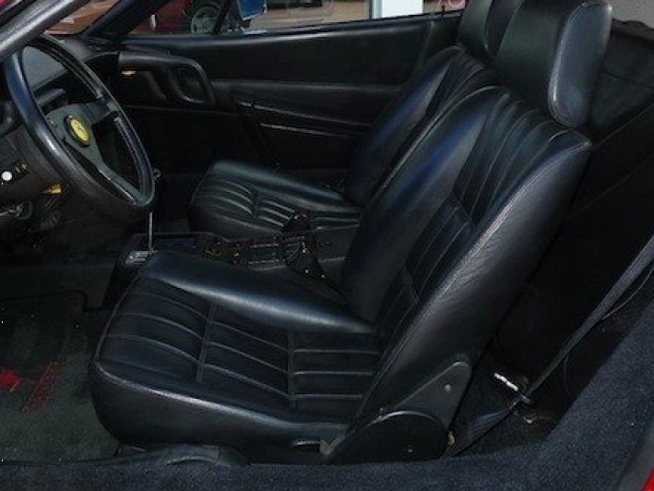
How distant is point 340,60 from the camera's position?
325cm

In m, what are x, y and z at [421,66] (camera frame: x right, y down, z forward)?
(0.37, -0.71, 3.02)

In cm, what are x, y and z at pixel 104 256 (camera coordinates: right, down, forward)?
(-75, 4, 251)

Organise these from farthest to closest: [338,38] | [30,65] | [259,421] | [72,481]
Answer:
[338,38] → [30,65] → [259,421] → [72,481]

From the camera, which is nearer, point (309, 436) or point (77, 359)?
point (309, 436)

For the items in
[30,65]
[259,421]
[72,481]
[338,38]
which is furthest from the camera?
[338,38]

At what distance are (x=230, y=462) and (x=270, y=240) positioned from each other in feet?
3.61

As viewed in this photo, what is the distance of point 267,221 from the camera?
258cm

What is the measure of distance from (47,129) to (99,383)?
556mm

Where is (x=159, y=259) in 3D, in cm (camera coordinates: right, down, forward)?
(-43, 4, 192)

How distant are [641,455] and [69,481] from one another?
859 mm

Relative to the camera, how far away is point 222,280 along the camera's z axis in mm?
1890

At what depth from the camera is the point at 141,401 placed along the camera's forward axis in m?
1.42

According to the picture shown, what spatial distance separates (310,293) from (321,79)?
1557 millimetres

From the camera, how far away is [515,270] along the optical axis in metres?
1.36

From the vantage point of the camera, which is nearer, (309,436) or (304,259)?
(309,436)

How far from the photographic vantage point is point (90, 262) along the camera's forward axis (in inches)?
97.6

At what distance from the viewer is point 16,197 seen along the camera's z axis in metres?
1.66

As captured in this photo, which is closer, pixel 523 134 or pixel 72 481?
pixel 72 481

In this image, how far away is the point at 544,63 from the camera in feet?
4.72

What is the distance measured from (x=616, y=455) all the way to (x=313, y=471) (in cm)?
47

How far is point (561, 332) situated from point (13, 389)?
1567mm

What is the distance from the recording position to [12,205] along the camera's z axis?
169 cm
